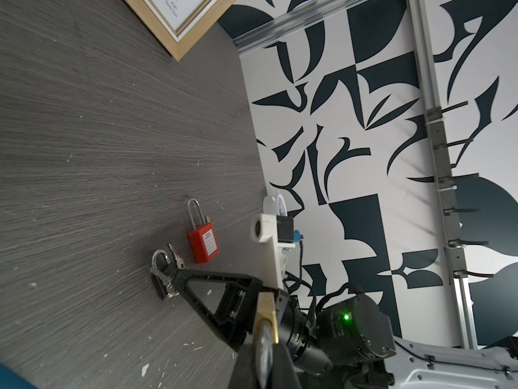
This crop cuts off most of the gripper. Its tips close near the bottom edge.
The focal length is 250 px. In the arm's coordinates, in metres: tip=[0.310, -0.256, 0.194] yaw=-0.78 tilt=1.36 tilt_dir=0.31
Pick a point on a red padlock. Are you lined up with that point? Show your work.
Red padlock: at (202, 243)
Where the gripper would land if lowered vertically: (0, 376)
Gap right in the picture ≈ 0.158 m
Gap up in the picture ≈ 0.155 m
Picture right, in the arm's axes = (cos(yaw), sin(yaw)) = (cos(-0.78), sin(-0.78)) = (0.711, -0.703)
Picture up, in the arm's axes = (-sin(yaw), cos(yaw)) = (0.703, 0.711)
Move = gap right · picture right + gap up · picture up = 0.158 · (0.711, -0.703) + 0.155 · (0.703, 0.711) = (0.221, -0.001) m
Target = tip + move = (0.310, -0.256) + (0.221, -0.001) = (0.531, -0.257) m
Length of the move = √(0.221² + (-0.001)²) = 0.221 m
Lined up (within 0.02 m)? 0.221 ≥ 0.02, so no
